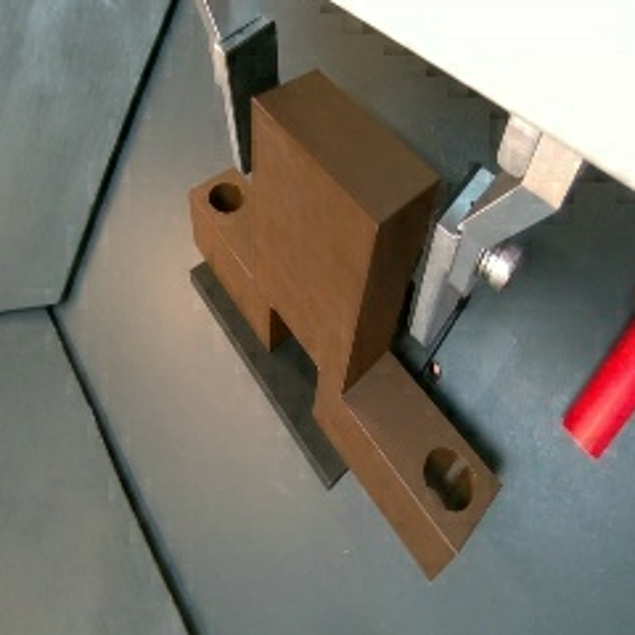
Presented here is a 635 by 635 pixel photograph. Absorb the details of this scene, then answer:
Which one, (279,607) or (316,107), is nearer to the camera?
(316,107)

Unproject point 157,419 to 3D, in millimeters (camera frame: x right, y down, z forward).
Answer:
(-116, 56, 299)

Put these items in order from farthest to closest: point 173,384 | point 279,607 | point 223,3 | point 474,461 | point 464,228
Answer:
1. point 173,384
2. point 279,607
3. point 474,461
4. point 223,3
5. point 464,228

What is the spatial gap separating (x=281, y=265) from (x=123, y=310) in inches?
8.24

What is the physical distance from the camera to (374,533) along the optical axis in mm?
213

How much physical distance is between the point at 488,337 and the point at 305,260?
0.302 feet

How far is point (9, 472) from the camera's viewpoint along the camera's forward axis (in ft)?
1.003

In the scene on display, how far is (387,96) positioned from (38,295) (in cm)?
32.1

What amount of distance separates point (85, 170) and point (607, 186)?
346 millimetres

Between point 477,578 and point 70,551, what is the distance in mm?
265

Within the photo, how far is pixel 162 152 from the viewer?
0.305 meters

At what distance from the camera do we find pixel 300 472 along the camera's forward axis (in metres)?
0.236

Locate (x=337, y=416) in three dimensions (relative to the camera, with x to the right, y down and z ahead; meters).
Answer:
(0.008, 0.032, 0.178)

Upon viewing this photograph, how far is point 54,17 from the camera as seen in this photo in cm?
29.1

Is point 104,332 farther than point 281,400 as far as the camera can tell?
Yes

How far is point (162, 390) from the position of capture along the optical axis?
0.296 meters

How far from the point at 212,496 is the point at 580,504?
0.205 m

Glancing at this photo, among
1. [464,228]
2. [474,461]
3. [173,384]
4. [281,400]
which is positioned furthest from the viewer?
[173,384]

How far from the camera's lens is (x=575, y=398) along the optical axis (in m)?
0.170

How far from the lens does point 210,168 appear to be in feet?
0.915

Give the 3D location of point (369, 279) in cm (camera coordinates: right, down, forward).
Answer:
(1.6, -0.9, 12.9)

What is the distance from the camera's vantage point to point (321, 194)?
13.0 cm

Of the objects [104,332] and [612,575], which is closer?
[612,575]
